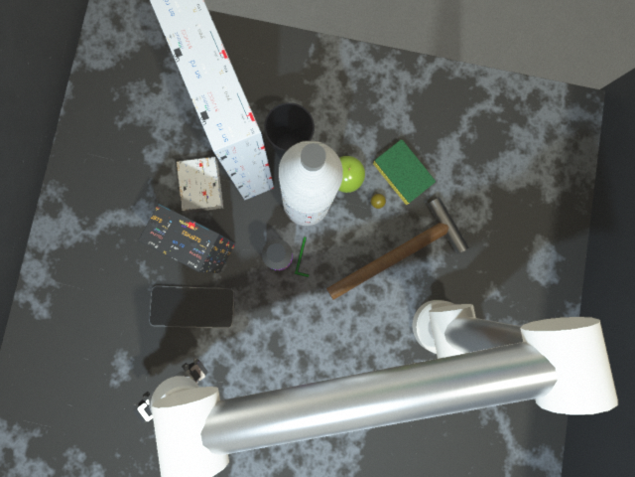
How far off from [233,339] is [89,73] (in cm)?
57.5

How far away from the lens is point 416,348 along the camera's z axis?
792mm

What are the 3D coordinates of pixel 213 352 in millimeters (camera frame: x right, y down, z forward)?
(-189, 207, 772)

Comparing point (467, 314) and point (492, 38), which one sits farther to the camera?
point (492, 38)

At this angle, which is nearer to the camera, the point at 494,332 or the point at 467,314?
the point at 494,332

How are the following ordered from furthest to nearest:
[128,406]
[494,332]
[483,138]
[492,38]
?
[492,38] > [483,138] > [128,406] > [494,332]

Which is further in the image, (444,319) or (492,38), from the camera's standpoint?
(492,38)

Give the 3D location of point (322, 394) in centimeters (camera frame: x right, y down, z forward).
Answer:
(0.6, 16.2, 44.2)

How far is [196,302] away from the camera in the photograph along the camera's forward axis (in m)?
0.771

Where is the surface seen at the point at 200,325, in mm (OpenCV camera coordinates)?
(-211, 157, 767)

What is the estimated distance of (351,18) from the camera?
171.6cm

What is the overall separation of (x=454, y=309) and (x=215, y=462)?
422mm

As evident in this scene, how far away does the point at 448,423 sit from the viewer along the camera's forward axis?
0.782 meters

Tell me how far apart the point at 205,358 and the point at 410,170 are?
1.684 ft

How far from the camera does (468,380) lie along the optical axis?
42.1cm

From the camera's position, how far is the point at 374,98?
834 mm

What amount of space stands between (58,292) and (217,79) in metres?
0.526

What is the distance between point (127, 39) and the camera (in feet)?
2.687

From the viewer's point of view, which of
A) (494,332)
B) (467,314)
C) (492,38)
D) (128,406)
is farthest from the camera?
(492,38)

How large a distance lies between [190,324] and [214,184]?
258mm

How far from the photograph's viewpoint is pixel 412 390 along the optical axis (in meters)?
0.426

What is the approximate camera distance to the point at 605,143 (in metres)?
0.831

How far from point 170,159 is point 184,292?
25.2cm
